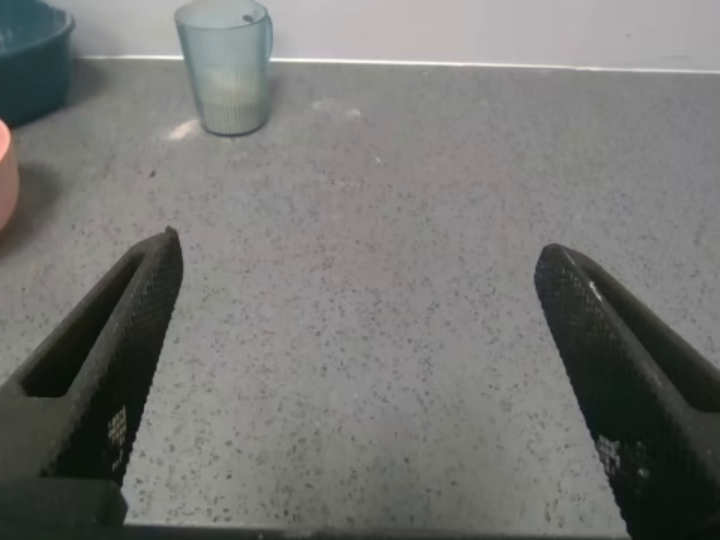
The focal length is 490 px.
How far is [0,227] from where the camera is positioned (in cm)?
33.5

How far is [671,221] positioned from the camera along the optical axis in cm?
44.1

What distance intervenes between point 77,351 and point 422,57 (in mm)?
636

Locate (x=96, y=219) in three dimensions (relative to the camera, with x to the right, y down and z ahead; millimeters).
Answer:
(-219, -42, 386)

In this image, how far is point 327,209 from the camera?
41.7cm

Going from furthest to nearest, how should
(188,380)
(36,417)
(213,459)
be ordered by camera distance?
(188,380) → (213,459) → (36,417)

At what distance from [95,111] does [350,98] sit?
28.2 centimetres

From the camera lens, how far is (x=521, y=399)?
0.302m

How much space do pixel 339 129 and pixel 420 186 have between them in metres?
0.121

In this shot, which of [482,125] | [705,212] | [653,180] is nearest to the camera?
[705,212]

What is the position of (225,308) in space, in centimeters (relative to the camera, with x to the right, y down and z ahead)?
(-9.4, 2.7, 33.3)

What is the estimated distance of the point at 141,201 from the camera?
406 mm

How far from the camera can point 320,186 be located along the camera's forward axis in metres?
0.439

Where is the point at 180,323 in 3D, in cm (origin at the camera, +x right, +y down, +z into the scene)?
(-12.2, 3.6, 32.0)

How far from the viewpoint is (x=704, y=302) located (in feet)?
1.227

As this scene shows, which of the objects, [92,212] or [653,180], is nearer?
[92,212]

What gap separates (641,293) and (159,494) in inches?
13.83

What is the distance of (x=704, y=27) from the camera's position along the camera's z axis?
0.633 m

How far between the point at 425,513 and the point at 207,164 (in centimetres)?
35.0

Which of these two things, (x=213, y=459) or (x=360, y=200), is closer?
(x=213, y=459)

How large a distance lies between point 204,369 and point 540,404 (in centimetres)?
20.6

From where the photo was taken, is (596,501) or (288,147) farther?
(288,147)

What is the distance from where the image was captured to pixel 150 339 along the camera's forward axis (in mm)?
97
